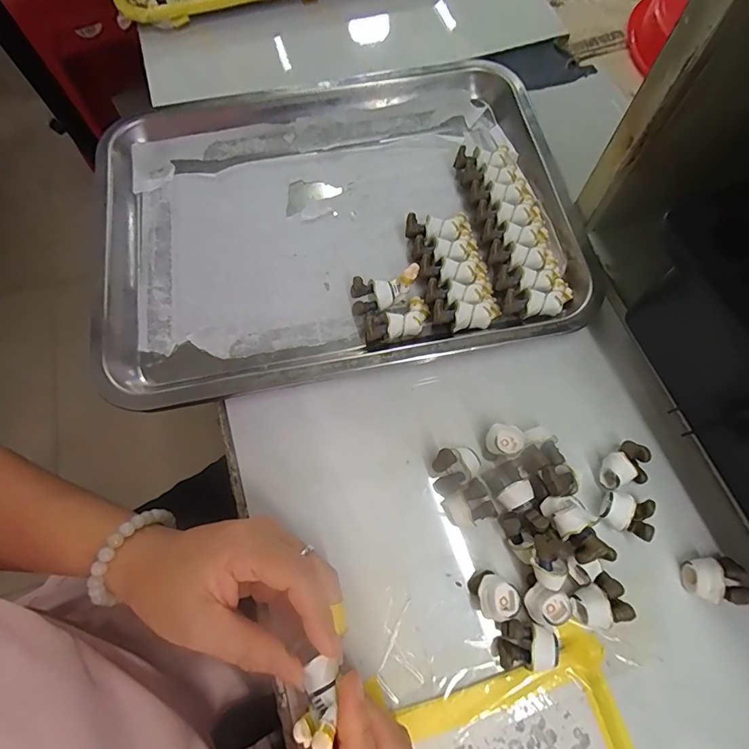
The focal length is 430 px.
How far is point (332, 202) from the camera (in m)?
0.312
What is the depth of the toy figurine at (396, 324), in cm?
29.7
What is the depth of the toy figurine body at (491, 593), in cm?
24.6
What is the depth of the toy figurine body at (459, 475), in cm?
27.2
